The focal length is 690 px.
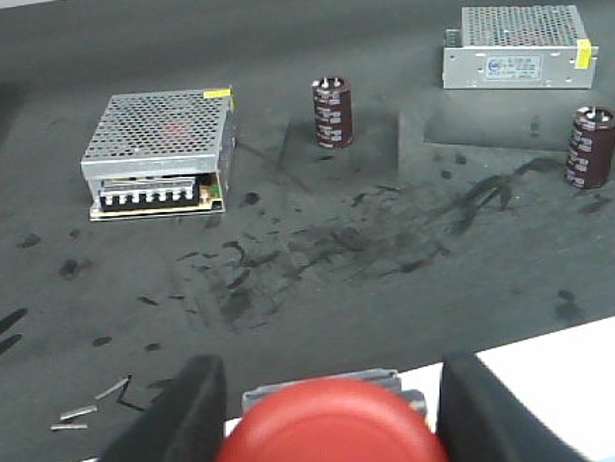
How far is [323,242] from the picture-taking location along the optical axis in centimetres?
46.2

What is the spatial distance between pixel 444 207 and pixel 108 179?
23.5cm

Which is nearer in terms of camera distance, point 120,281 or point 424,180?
point 120,281

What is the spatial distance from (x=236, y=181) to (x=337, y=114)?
0.09m

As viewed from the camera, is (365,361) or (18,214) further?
(18,214)

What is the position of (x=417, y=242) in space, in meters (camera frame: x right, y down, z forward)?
(0.072, 0.007, 0.453)

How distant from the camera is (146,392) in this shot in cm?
37.2

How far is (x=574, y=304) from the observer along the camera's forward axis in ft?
1.30

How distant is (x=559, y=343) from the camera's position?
0.34 meters

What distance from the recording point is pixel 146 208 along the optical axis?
49.7 centimetres

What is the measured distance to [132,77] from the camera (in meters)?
0.70

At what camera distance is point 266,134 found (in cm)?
58.5

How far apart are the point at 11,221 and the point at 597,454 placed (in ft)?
1.35

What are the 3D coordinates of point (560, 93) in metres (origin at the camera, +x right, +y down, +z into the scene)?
(0.219, -0.119, 0.596)

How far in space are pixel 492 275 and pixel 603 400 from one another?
116 millimetres

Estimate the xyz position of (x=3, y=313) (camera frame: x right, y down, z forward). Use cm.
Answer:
(-18.3, 5.0, 43.3)

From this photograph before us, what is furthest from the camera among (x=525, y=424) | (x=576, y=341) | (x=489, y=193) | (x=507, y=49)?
(x=507, y=49)

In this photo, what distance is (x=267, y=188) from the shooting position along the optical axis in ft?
1.70

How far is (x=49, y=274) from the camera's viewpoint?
458mm

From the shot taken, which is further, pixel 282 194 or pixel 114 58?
pixel 114 58

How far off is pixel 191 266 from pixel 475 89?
31.5cm

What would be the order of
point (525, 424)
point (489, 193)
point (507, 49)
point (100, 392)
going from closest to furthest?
point (525, 424), point (100, 392), point (489, 193), point (507, 49)

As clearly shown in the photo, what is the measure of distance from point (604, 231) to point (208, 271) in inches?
10.10
